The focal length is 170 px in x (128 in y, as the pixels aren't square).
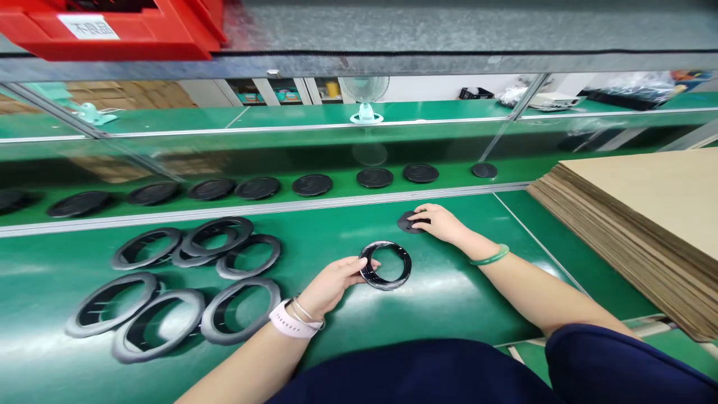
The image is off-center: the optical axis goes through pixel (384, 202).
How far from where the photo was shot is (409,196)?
0.513m

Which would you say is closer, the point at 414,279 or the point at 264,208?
the point at 414,279

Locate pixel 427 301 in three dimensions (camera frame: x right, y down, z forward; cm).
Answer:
(8.1, 24.8, 32.9)

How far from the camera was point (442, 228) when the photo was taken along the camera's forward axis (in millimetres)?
366

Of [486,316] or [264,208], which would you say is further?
[264,208]

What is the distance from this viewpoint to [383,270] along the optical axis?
1.199 ft

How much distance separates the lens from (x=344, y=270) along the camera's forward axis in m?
0.298

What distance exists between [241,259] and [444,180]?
24.13 inches

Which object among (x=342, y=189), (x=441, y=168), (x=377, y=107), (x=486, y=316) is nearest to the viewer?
(x=486, y=316)

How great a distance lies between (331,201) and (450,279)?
360mm

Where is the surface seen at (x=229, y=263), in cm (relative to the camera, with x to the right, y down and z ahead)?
(-34.1, 17.8, 38.4)

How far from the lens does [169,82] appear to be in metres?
1.216

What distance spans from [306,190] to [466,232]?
0.448 metres

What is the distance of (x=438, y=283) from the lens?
351mm

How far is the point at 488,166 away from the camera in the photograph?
2.007ft

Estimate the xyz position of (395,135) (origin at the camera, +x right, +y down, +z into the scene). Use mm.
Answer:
(66, -530, 1053)

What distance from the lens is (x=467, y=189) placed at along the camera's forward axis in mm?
564

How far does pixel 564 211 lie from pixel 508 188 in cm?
15.9

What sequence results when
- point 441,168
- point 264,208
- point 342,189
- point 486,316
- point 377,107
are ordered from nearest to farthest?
point 486,316, point 264,208, point 342,189, point 441,168, point 377,107

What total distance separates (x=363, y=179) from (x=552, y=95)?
1.330m

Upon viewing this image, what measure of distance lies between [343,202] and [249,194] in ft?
0.948

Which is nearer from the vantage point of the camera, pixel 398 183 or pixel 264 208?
pixel 264 208

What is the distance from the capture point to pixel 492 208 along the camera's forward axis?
1.609 feet
